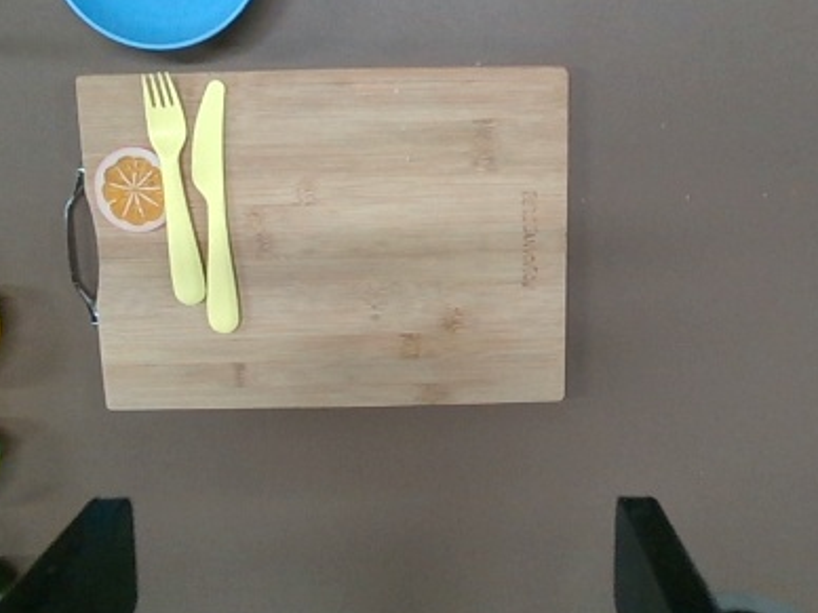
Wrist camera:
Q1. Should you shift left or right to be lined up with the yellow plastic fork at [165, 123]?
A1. It's left for the yellow plastic fork at [165, 123].

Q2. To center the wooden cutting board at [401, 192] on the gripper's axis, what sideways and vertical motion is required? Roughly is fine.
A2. Go 1 centimeter to the left and 4 centimeters up.

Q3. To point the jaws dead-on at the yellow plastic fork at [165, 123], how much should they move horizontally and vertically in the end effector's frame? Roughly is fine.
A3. The sideways and vertical offset from the gripper's axis to the yellow plastic fork at [165, 123] is 16 centimeters left and 8 centimeters up.

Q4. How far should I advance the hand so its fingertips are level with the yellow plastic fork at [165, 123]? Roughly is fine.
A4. The yellow plastic fork at [165, 123]: 38 centimeters.

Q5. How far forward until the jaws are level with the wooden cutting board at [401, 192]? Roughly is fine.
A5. 40 centimeters ahead.

